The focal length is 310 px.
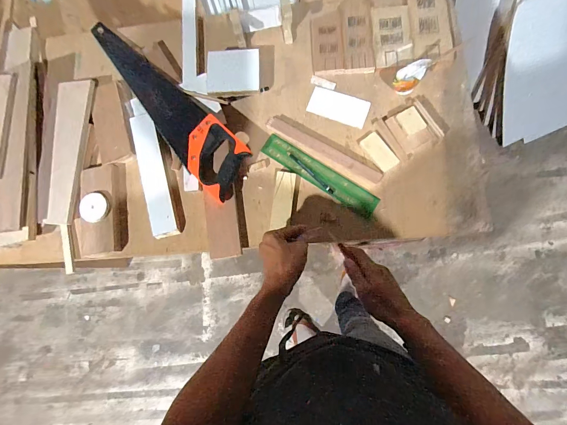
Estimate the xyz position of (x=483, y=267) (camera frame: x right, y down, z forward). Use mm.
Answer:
(813, 225, 1254)

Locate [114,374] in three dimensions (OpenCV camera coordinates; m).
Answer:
(-0.731, 0.702, 1.333)

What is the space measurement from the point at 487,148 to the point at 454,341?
2.648 ft

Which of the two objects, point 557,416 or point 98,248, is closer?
point 98,248

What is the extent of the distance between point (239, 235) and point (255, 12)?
445 millimetres

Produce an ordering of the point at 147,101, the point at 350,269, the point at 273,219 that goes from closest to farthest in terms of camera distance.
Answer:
the point at 350,269, the point at 273,219, the point at 147,101

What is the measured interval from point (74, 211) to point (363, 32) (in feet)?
2.243

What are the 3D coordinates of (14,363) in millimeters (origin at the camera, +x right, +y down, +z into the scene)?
(-1238, 695, 1421)

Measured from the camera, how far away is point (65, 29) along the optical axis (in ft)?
3.600

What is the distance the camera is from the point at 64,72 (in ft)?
2.270

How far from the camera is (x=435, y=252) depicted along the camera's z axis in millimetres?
1296

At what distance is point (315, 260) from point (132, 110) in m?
0.948

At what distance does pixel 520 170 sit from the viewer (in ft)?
4.226

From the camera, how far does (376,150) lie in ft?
1.950

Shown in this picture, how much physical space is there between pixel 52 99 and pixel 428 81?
2.628 feet

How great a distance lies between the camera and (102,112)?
2.116 ft

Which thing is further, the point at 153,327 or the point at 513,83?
the point at 153,327

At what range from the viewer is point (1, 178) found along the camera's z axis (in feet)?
2.011

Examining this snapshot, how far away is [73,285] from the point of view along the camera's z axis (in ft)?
4.583

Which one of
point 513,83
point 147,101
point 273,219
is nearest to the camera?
point 273,219

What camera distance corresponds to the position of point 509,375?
1.197 meters

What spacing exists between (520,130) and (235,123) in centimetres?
126.2
